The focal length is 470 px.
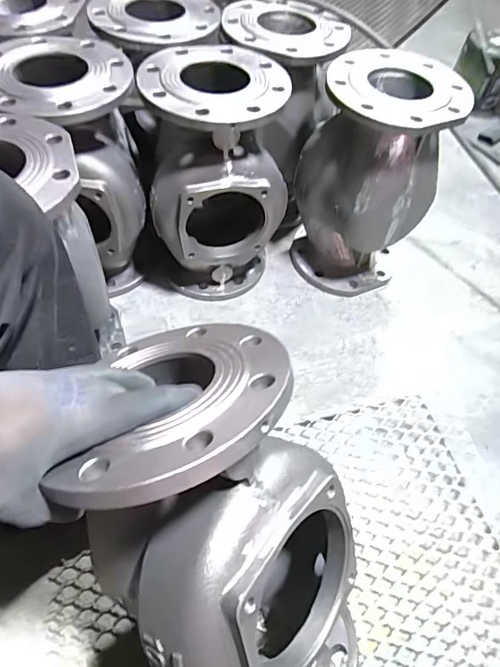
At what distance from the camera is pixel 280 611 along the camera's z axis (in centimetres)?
58.9

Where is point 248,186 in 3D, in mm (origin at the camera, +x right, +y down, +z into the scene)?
(-2, -219, 699)

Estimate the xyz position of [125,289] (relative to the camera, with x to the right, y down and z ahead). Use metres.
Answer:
(-0.234, -0.083, 0.885)

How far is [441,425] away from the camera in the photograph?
0.719 metres

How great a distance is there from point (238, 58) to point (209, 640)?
0.728 meters

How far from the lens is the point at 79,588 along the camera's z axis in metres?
0.606

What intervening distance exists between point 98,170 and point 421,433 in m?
0.624

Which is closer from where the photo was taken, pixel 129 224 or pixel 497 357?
pixel 129 224

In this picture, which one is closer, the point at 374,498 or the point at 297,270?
the point at 374,498

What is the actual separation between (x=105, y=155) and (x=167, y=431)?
52.3cm

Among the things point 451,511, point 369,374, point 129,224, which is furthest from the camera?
point 369,374

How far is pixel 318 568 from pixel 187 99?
1.899 ft

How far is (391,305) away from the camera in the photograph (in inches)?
36.17

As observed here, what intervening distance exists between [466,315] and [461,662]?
57.4 centimetres

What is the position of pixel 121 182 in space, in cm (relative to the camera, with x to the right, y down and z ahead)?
(-19.4, -22.8, 70.8)

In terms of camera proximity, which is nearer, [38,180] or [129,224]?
[38,180]

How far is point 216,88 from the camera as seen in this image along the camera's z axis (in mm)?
635

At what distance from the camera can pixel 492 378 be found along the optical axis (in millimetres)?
832

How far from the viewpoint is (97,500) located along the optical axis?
11.22 inches

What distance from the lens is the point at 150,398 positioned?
0.331m

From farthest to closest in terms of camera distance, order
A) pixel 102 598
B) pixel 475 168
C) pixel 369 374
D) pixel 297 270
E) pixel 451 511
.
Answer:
pixel 475 168, pixel 297 270, pixel 369 374, pixel 451 511, pixel 102 598

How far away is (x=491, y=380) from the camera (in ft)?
2.717

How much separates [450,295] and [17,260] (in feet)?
2.710
